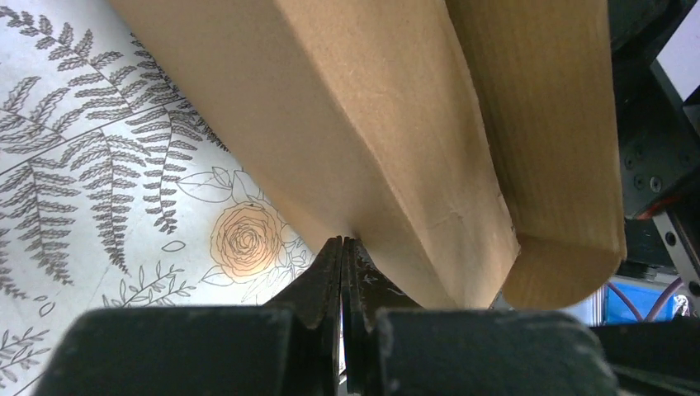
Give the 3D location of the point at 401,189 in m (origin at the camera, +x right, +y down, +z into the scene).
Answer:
(0.015, -0.004, 0.108)

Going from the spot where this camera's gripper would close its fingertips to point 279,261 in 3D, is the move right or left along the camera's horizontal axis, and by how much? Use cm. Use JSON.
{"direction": "left", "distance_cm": 3.7}

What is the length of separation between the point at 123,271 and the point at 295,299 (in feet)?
0.326

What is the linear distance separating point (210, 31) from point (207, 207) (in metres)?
0.086

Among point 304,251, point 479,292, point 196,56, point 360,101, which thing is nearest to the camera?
point 360,101

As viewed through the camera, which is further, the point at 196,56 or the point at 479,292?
the point at 479,292

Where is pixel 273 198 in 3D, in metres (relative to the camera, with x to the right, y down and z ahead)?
(-0.039, -0.002, 0.177)

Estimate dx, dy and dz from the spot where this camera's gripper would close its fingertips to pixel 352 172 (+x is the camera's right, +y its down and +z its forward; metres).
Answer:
(0.002, -0.028, -0.040)

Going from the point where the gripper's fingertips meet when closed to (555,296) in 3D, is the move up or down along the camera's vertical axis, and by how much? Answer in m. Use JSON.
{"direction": "down", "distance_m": 0.024}

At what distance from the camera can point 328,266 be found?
10.4 centimetres

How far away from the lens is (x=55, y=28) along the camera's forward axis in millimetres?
122

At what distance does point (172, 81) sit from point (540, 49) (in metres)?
0.140

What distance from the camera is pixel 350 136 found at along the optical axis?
97mm

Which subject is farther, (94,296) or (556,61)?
(94,296)

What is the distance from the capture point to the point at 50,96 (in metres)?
0.122

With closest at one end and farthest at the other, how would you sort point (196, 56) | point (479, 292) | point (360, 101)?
point (360, 101) < point (196, 56) < point (479, 292)

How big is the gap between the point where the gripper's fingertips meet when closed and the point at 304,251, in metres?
0.061

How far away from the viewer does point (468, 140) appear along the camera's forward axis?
12.6 cm

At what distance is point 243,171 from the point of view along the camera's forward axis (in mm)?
175

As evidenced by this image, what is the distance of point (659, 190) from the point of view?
139mm

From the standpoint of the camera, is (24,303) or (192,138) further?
(192,138)

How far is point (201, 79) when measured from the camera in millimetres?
126

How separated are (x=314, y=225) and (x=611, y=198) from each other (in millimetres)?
118

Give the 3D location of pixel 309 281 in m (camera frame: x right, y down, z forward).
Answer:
(-0.011, 0.021, 0.093)

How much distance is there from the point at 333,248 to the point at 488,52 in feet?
0.275

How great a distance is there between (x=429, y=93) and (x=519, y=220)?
0.287 feet

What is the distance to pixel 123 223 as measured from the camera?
14.0 cm
